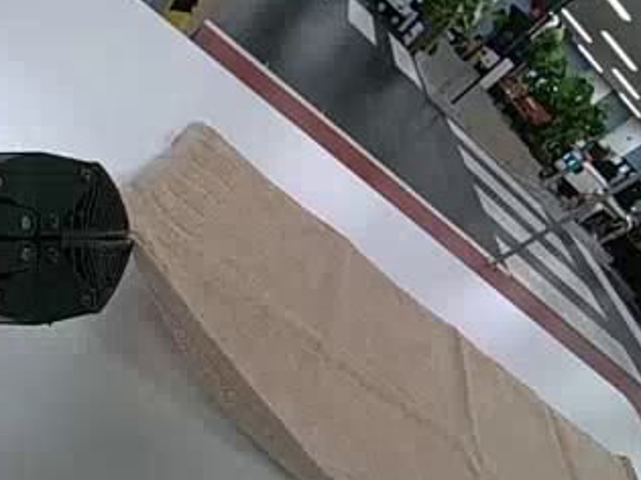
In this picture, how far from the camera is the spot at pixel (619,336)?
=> 5.030m
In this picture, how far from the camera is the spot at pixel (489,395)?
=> 0.531m
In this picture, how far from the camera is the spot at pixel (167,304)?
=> 0.317m
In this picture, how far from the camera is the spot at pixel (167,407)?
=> 0.272m
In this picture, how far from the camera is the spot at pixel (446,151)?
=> 5.061m
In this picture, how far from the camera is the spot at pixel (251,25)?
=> 3.317m
